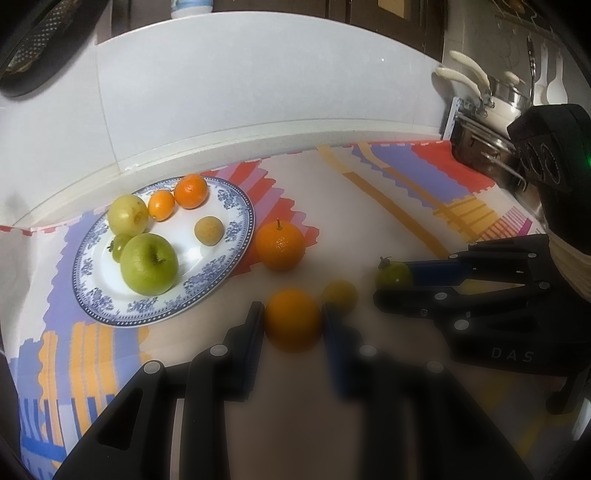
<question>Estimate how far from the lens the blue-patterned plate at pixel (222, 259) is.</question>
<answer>Depth: 18.2 centimetres.</answer>
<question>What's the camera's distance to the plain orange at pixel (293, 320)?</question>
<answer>That's 10.7 centimetres.</answer>
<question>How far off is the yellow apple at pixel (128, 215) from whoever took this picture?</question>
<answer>Its depth is about 18.3 centimetres.</answer>
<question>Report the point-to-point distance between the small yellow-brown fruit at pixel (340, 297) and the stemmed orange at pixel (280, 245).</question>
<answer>It comes to 5.8 centimetres.</answer>
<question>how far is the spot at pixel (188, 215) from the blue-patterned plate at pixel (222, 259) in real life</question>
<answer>Around 9.1 centimetres.</answer>
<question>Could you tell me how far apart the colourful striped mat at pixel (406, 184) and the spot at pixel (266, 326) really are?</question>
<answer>They're about 30.9 centimetres apart.</answer>
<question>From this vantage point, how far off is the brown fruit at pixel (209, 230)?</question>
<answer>Its depth is about 19.1 centimetres.</answer>
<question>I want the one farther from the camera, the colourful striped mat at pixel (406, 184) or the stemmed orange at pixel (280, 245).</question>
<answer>the colourful striped mat</answer>
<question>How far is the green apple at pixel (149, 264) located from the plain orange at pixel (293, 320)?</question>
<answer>Roughly 10.9 centimetres.</answer>
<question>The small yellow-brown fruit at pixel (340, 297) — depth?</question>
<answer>Around 14.7 centimetres.</answer>
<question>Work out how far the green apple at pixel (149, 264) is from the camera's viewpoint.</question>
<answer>I'd estimate 13.8 centimetres.</answer>
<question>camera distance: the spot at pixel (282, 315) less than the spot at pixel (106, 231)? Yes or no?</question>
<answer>yes</answer>
